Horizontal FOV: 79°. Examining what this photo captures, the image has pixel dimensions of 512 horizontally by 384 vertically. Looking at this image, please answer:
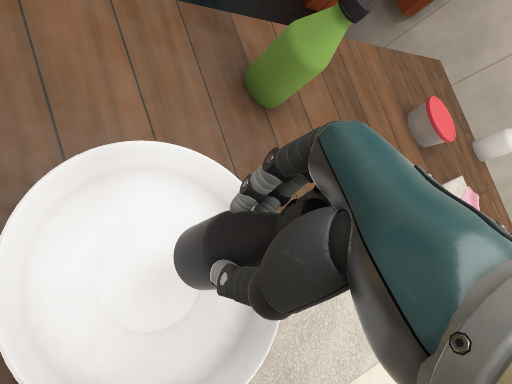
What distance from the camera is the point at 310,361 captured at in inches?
14.24

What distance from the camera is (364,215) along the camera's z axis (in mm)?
89

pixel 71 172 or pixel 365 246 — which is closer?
pixel 365 246

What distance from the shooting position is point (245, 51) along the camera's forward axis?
470 mm

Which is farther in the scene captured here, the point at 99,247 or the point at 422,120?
the point at 422,120

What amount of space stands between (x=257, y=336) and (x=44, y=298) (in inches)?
6.65

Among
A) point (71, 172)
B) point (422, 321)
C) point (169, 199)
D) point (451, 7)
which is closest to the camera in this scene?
point (422, 321)

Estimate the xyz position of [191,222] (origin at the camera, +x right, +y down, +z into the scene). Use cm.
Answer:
(-6.6, 3.1, 32.0)

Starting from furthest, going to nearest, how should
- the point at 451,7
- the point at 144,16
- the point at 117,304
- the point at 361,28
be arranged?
the point at 361,28
the point at 451,7
the point at 144,16
the point at 117,304

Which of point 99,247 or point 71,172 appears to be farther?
point 99,247

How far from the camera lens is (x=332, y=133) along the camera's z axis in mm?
127

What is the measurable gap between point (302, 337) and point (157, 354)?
0.587 feet

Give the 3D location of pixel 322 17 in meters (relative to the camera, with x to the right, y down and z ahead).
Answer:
(0.075, -0.198, 0.351)

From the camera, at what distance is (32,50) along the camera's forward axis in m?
0.29

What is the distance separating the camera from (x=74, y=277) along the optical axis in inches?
9.65

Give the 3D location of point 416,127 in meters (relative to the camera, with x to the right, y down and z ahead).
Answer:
(0.373, -0.150, 0.721)

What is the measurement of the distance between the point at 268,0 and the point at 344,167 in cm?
100.9

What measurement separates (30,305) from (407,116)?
2.605 feet

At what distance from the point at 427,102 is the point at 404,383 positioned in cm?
76.6

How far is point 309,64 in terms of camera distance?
37.7cm

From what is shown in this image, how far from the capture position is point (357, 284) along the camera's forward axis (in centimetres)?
8.4

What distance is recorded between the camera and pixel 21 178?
25.7cm

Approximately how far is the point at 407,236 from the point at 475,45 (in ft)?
4.78
